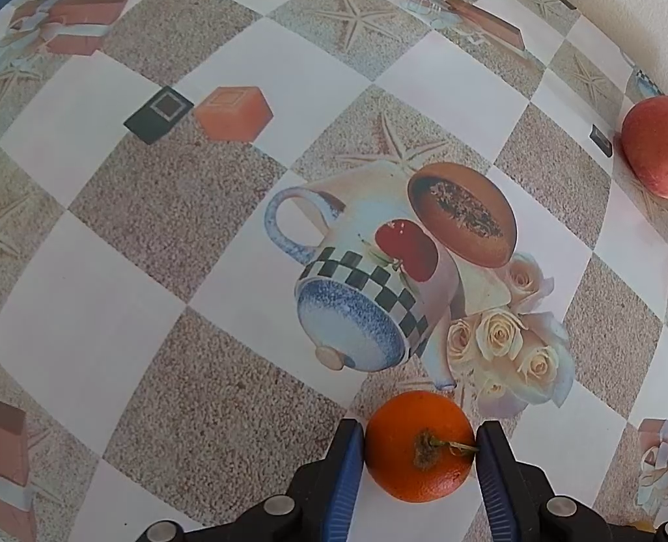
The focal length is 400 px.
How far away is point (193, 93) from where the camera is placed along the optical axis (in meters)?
0.145

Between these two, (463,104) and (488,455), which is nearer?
(488,455)

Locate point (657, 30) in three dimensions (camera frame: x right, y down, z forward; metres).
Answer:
(0.255, -0.226, 0.213)

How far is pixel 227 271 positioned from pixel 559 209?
0.147 meters

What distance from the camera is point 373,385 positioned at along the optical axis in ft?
0.431

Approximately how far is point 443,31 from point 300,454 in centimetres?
21.2

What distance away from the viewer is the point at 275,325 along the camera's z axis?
0.130 m

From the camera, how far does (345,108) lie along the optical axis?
0.514 feet

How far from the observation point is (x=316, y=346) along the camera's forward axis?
0.429 ft

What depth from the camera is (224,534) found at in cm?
6.8

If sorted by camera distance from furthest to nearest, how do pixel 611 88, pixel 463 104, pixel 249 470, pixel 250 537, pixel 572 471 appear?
pixel 611 88, pixel 463 104, pixel 572 471, pixel 249 470, pixel 250 537

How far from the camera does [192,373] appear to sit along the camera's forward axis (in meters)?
0.120

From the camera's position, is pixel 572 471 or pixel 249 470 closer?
pixel 249 470

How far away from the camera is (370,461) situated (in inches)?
4.22

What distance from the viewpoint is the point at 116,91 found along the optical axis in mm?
139

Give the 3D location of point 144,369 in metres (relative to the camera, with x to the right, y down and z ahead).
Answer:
(-0.063, 0.029, 0.117)

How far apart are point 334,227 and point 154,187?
6.8 centimetres

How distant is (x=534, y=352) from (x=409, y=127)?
0.108 meters

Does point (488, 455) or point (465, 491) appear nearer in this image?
point (488, 455)

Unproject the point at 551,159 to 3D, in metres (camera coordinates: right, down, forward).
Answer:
(0.105, -0.060, 0.173)

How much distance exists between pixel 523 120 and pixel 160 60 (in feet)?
0.572

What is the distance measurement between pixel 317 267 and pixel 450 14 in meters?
0.175

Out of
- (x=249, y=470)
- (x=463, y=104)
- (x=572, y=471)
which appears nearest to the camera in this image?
(x=249, y=470)
